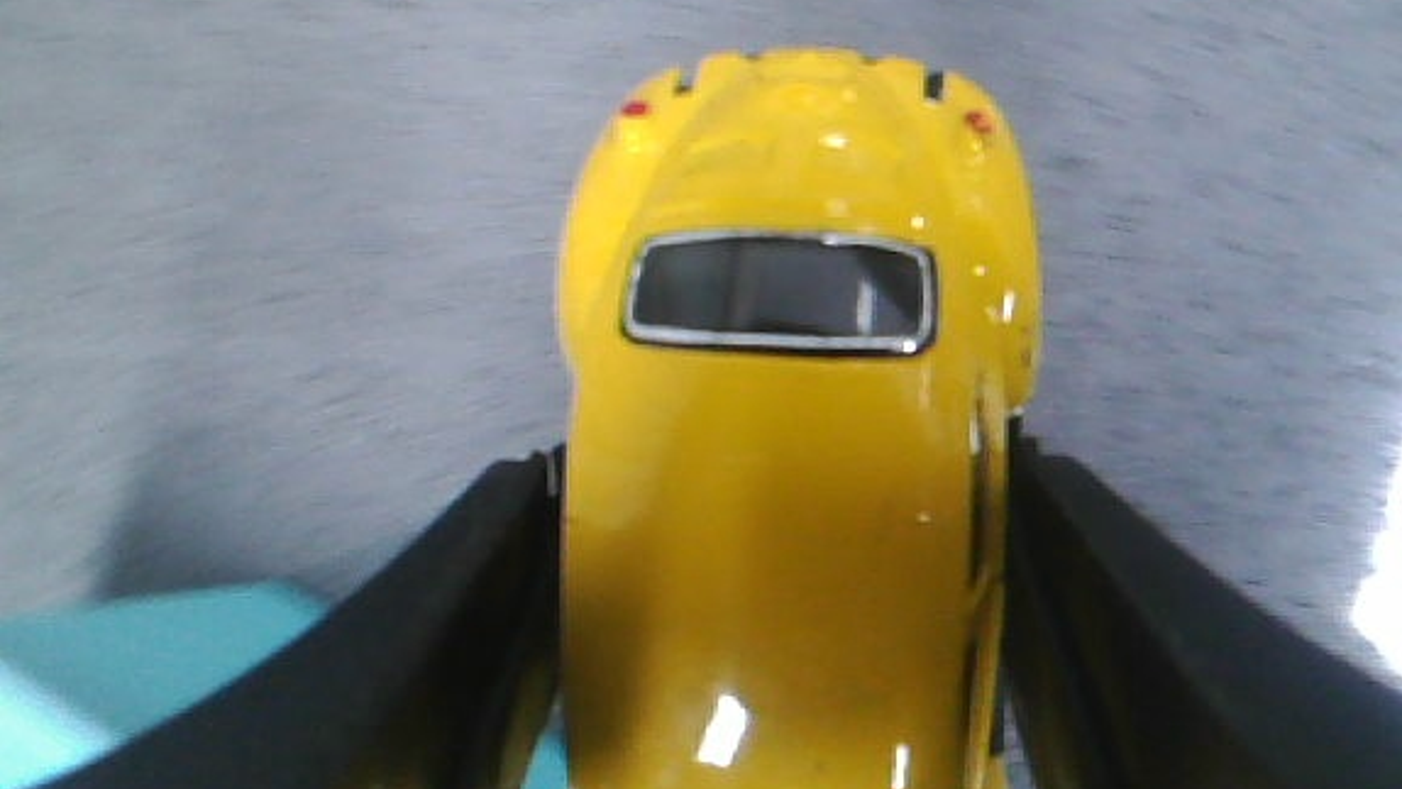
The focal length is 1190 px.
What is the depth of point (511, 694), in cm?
10.1
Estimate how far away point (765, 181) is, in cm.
10.8
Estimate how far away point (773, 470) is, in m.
0.099
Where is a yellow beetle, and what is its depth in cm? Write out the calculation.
Location: (797, 279)
Endpoints: (568, 474), (1005, 477)
Size in pixels = √((1005 − 568)² + (477 − 474)²) = 437 px
True size ≈ 3.9 cm
Depth = focal length × true size ÷ size in pixels = 1190 × 3.9 ÷ 437 = 10.6 cm
